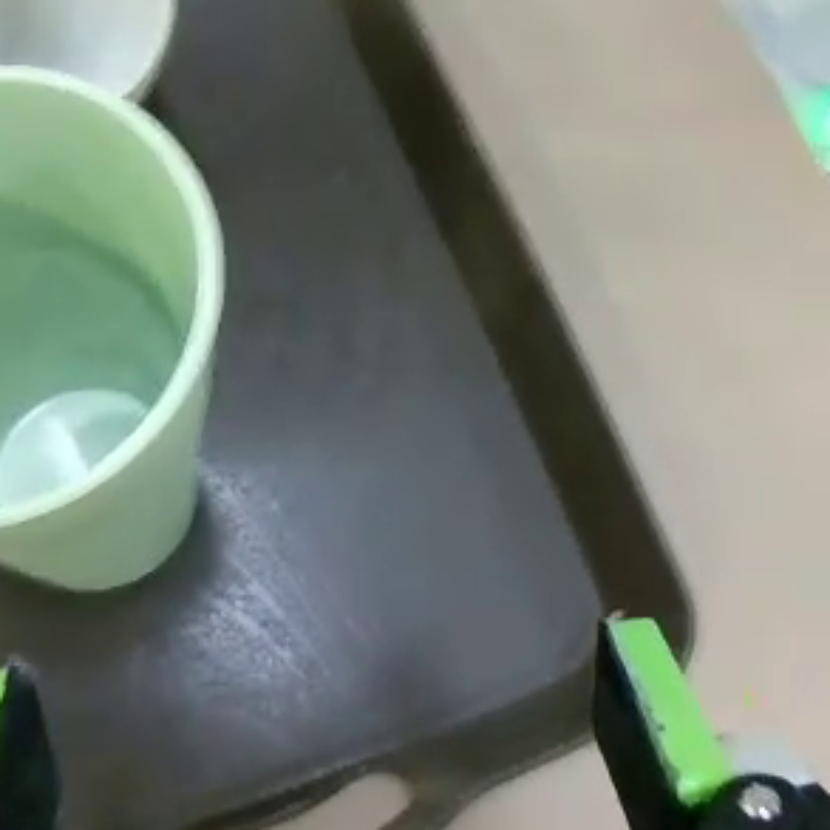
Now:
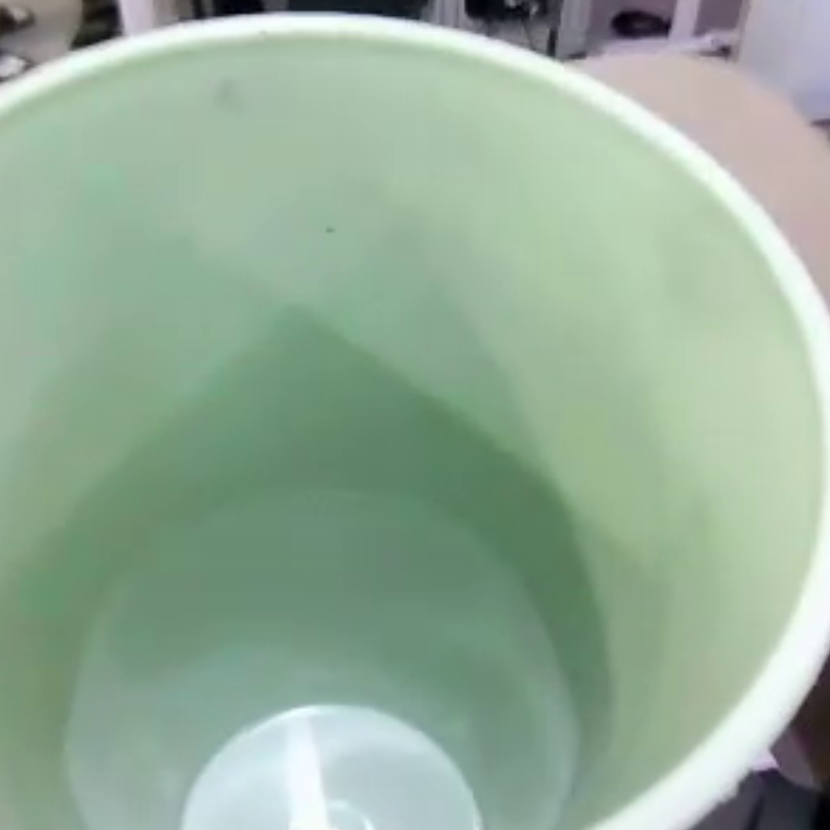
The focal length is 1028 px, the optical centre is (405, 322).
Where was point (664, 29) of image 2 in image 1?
out of view
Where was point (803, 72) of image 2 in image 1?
out of view
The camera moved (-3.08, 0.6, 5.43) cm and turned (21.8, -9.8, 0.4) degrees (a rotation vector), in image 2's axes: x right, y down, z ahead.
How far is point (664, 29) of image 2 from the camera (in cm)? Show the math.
Same point in image 1: out of view, so can't triangulate
Depth by eye ~ 228.3 cm
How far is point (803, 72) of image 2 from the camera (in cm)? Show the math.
Same point in image 1: out of view, so can't triangulate
Depth by eye ~ 193.8 cm
